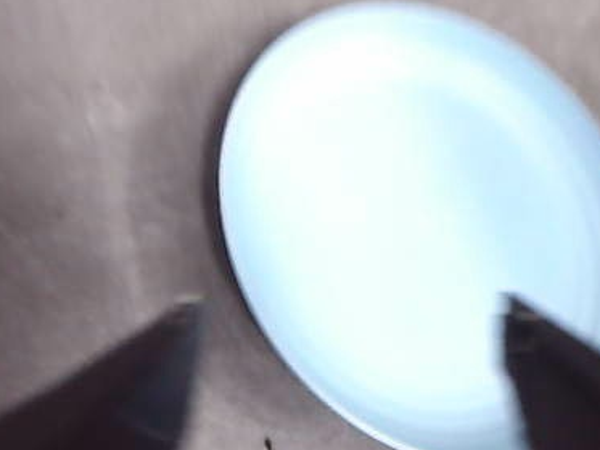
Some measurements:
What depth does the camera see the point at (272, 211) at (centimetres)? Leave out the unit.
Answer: 28.9
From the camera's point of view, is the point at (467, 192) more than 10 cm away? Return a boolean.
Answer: True
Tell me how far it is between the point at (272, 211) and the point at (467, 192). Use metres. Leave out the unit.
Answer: 0.095
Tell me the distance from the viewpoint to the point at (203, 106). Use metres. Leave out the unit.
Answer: 0.301
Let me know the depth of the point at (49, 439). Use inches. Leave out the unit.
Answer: 3.4
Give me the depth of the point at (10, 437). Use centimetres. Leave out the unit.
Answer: 8.8
